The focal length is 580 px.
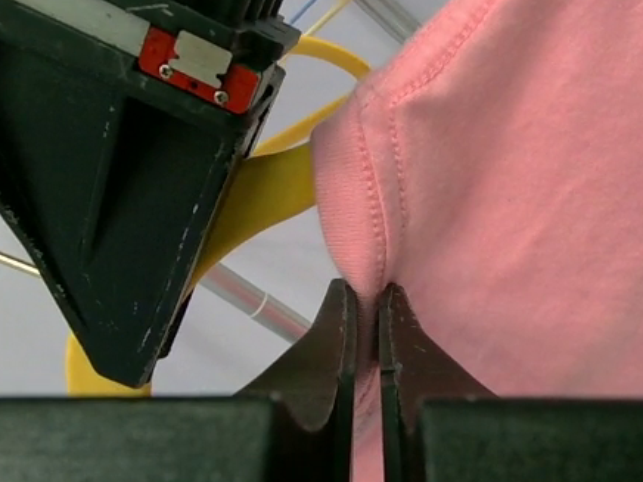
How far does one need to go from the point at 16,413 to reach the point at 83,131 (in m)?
0.093

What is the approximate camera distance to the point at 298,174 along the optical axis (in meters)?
0.138

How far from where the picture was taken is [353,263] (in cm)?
13.3

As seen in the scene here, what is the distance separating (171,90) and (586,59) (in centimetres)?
10.0

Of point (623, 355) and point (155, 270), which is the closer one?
point (155, 270)

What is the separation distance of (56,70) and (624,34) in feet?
0.422

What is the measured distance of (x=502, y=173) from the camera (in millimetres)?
142

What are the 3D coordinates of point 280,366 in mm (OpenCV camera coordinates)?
(-6, 20, 92)

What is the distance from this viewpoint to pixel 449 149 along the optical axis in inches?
5.19

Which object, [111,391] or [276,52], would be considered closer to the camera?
[276,52]

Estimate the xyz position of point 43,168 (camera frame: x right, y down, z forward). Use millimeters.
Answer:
(-57, -15, 125)

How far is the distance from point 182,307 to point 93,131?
0.051 meters

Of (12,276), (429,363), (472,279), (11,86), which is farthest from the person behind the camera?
(12,276)

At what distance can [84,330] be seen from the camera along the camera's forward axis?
145mm

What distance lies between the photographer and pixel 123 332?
0.144m

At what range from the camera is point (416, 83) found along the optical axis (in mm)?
123

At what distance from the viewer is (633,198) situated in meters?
0.150

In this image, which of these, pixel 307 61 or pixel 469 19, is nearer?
pixel 469 19

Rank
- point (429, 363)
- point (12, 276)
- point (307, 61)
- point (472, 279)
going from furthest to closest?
point (307, 61) > point (12, 276) > point (472, 279) > point (429, 363)

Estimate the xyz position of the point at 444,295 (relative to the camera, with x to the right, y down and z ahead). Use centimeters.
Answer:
(3.2, 1.4, 14.9)

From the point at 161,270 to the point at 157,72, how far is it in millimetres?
52

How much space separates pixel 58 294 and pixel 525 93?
0.121m

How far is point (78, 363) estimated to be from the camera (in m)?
0.156
